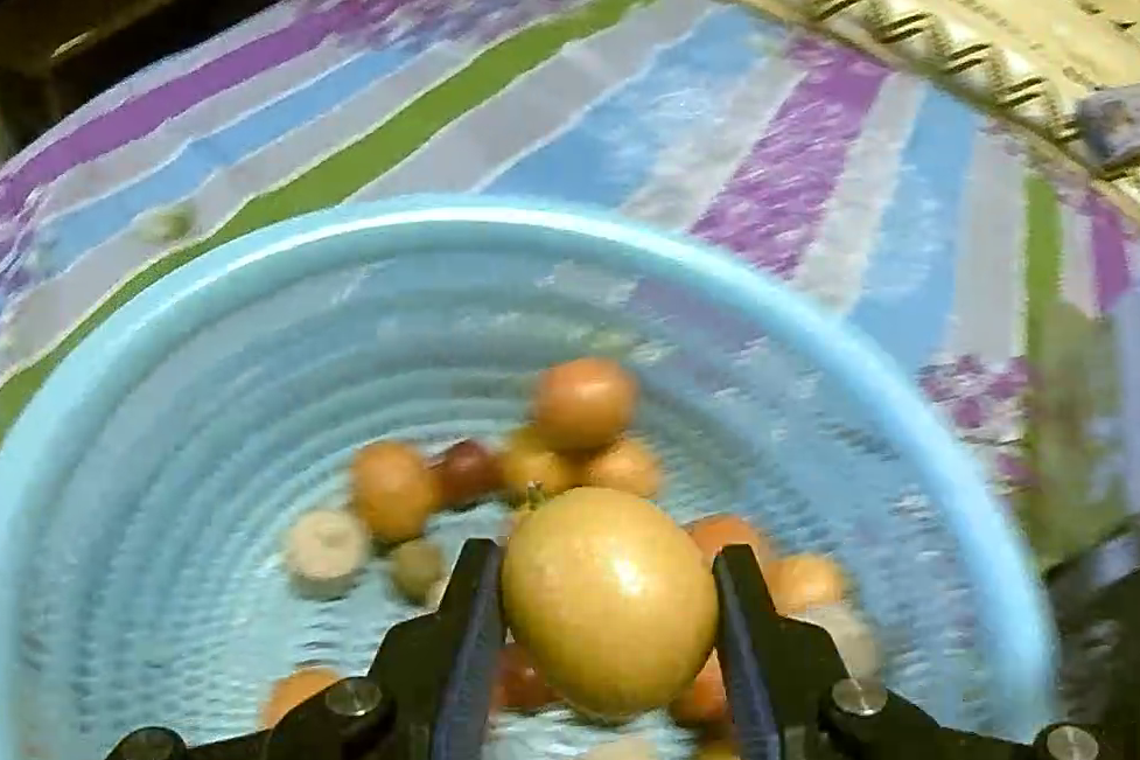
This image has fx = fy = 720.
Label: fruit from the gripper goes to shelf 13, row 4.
Input: Give me the range from the camera to the large yellow-orange fruit at pixel 607,594. Reply in plain English.
Output: The scene depth at the large yellow-orange fruit at pixel 607,594 is 100 millimetres.
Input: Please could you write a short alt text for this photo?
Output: A black gripper holds a round yellow fruit over a blue basket containing more produce.
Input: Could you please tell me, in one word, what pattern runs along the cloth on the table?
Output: Stripes
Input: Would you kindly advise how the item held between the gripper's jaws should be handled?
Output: Hold it with a gentle, steady grip so it doesn't get bruised or slip out.
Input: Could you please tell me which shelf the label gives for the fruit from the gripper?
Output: Shelf 13
